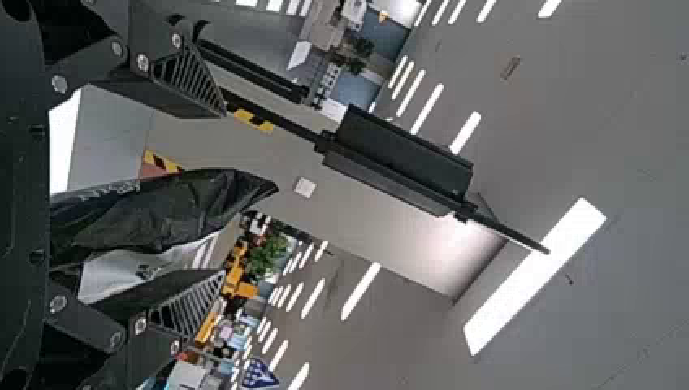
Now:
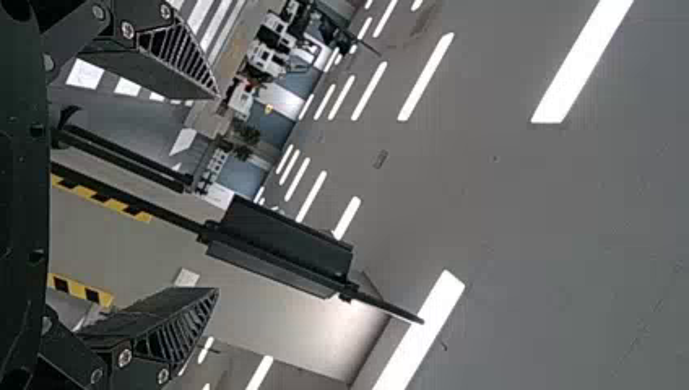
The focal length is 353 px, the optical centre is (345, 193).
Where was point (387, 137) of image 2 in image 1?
[521, 40]
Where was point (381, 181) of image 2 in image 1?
[508, 93]
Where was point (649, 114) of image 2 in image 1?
out of view
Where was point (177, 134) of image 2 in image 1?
[294, 47]
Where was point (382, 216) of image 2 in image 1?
[507, 134]
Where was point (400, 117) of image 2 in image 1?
[542, 13]
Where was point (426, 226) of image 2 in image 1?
[562, 147]
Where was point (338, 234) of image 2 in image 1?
[455, 150]
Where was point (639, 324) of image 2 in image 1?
out of view
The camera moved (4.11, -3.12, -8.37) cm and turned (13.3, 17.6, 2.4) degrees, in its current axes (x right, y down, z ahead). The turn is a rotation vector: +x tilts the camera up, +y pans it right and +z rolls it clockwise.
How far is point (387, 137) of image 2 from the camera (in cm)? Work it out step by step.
Same point in image 1: (521, 40)
Lens distortion: small
Corrected for the turn = (521, 40) rotated by (-13.3, -17.6, -2.4) degrees = (389, 135)
Parallax in x = 389 - 387 = 2 px, too small to triangulate
Depth by eye ~ 465.9 cm
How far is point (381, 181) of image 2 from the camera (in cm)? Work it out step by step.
Same point in image 1: (508, 93)
Lens distortion: small
Corrected for the turn = (508, 93) rotated by (-13.3, -17.6, -2.4) degrees = (384, 179)
Parallax in x = 384 - 381 = 3 px, too small to triangulate
Depth by eye ~ 417.8 cm
